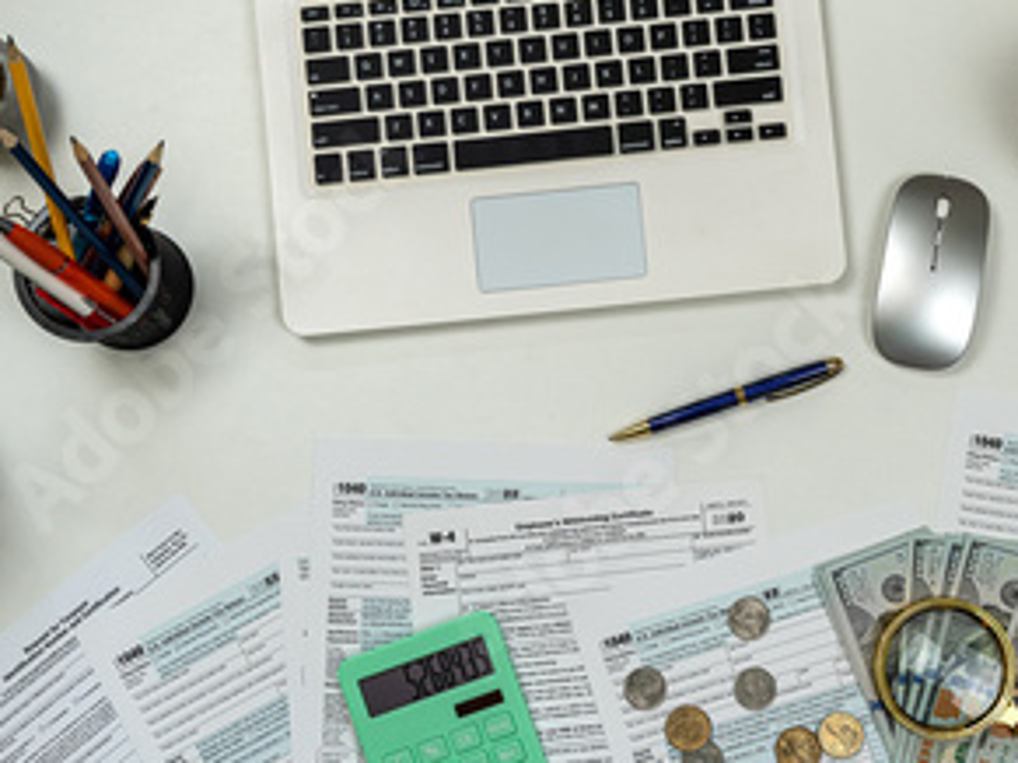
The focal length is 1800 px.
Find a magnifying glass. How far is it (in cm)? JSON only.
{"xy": [967, 684], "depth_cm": 101.6}
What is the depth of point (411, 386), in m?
1.023
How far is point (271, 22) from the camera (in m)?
1.016
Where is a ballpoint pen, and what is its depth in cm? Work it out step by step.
Pixel: (739, 397)
Edges: (610, 439), (844, 365)
Size in the image = sqrt((844 - 610)^2 + (439 - 365)^2) = 245 px
Real size ≈ 13.8 cm
Depth = focal length * real size / size in the image = 1800 * 13.8 / 245 = 101.4 cm
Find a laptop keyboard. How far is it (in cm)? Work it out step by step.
Pixel: (543, 71)
Edges: (306, 99), (778, 50)
Size in the image = sqrt((778 - 306)^2 + (99 - 50)^2) = 475 px
Real size ≈ 26.8 cm
Depth = focal length * real size / size in the image = 1800 * 26.8 / 475 = 101.6 cm
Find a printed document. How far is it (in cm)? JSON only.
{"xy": [568, 722], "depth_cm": 102.0}
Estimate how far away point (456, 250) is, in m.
1.007
